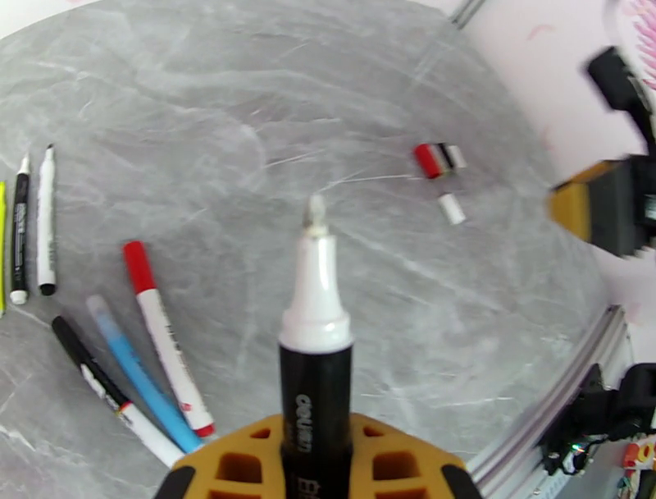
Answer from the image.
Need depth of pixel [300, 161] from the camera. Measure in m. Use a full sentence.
The camera is separated from pixel [300, 161] by 0.307 m.
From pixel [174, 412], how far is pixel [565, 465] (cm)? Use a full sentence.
From pixel [174, 412] to pixel [565, 465] it is 45.8 cm.
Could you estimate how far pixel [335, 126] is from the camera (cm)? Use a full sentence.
Looking through the camera, pixel [335, 126] is about 33.5 cm away.
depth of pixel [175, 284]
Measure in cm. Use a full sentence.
The estimated depth of pixel [175, 284] from the camera is 23.6 cm.
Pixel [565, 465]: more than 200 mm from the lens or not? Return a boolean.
true
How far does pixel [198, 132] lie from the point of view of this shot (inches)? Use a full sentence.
The distance from the camera to pixel [198, 132] is 11.1 in.
